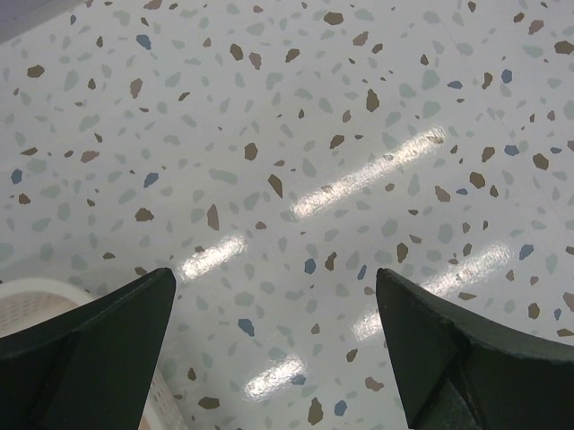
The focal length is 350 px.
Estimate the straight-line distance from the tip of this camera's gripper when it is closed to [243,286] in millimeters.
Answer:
220

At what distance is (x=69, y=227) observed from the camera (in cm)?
36.6

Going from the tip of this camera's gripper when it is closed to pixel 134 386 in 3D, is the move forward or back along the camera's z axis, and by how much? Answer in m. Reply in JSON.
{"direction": "back", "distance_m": 0.037}

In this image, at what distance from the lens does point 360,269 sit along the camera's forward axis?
0.358 meters

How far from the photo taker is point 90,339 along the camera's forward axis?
0.086 m

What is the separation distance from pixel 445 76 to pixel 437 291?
23.0 cm

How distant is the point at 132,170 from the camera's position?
370 millimetres

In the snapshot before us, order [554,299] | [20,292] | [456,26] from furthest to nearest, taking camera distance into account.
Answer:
[456,26]
[554,299]
[20,292]

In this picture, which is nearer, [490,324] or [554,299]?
[490,324]

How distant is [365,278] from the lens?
358mm

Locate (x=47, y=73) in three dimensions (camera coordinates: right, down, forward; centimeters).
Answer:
(-27.0, -15.8, 37.9)

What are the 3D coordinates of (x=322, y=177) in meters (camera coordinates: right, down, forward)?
(0.031, -0.042, 0.367)

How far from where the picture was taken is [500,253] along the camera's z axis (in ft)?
1.176

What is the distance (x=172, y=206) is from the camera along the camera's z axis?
0.366 m

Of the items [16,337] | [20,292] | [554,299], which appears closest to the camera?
[16,337]

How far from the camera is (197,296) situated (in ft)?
1.177

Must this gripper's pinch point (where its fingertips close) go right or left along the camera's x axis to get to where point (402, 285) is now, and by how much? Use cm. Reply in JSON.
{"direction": "right", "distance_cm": 4.5}

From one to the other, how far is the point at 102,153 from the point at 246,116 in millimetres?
159

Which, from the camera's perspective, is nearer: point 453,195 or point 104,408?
point 104,408

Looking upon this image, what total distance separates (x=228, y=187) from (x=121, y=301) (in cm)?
27.1

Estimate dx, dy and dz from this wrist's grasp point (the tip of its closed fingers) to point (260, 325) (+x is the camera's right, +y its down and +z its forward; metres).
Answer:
(-0.025, 0.085, 0.208)

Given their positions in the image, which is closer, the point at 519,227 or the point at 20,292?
the point at 20,292

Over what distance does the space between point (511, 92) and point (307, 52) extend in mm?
225

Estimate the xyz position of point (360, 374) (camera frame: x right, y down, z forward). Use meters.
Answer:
(0.068, 0.159, 0.351)

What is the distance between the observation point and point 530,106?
0.371 metres

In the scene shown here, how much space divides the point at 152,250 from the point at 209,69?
0.204m

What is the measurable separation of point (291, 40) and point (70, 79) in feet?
0.808
